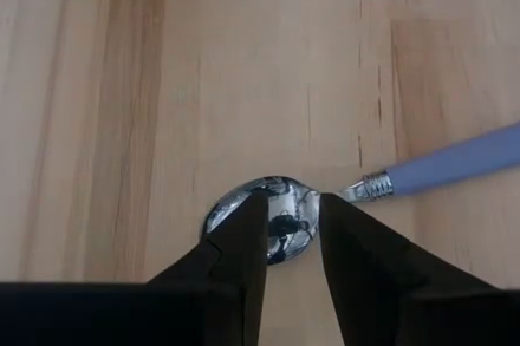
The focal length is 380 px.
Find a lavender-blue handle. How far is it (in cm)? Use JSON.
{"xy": [463, 154], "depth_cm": 16.6}
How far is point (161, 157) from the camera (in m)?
0.170
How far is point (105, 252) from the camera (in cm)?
16.0
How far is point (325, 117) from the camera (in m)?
0.175
